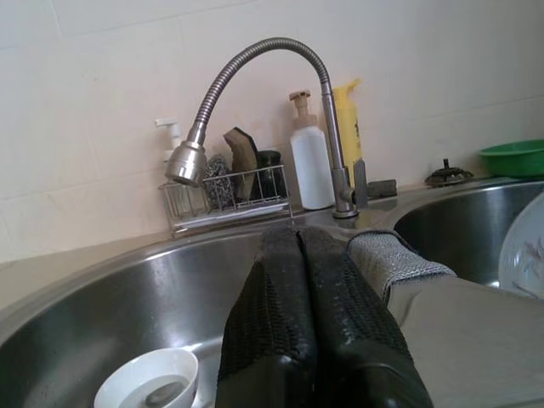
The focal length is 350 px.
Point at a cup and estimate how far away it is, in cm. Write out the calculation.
Location: (148, 386)
Edges: (108, 377), (198, 377)
Size in the image = 198 - 108 = 90 px
True size ≈ 11.0 cm
Distance from the camera = focal length × true size / size in the image = 350 × 11.0 / 90 = 42.8 cm
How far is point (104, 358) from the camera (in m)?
0.432
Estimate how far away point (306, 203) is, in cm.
56.4
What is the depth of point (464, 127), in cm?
61.4
